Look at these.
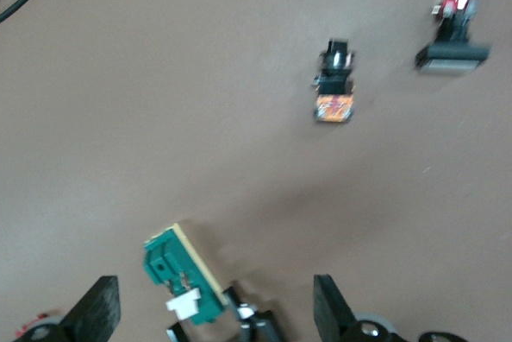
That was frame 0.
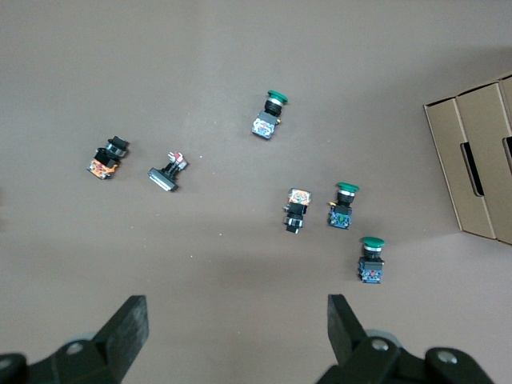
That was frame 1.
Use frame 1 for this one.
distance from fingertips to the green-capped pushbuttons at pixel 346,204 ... 423 mm
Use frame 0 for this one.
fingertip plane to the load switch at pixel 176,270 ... 201 mm
